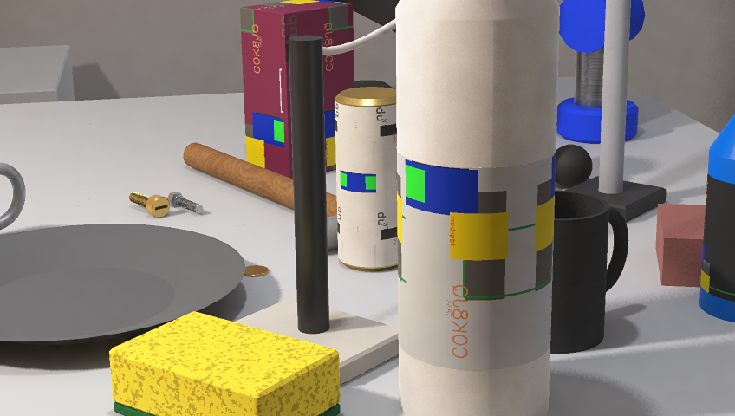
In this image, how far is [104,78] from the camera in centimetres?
374.6

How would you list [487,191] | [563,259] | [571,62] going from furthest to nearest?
[571,62], [563,259], [487,191]

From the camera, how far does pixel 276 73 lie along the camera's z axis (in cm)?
120.9

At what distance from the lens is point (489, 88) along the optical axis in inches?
26.08

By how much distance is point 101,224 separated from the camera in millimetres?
1030

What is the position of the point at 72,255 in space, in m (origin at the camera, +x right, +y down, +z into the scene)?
(-0.229, 0.037, 1.001)

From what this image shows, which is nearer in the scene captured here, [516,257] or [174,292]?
[516,257]

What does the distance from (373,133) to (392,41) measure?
8.522 feet

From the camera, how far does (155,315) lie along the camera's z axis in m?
0.89

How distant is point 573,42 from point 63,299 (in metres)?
0.65

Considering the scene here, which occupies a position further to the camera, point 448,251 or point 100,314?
point 100,314

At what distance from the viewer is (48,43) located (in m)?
3.76

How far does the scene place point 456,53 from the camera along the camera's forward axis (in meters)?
0.66

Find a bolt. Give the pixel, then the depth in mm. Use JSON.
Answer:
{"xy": [184, 203], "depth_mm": 1138}

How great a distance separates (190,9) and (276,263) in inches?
107.06

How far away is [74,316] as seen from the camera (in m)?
0.89

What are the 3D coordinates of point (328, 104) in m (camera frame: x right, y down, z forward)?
(-0.038, -0.100, 1.243)

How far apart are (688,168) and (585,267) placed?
0.48m

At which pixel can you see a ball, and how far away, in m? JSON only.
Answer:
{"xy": [572, 165], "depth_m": 1.174}
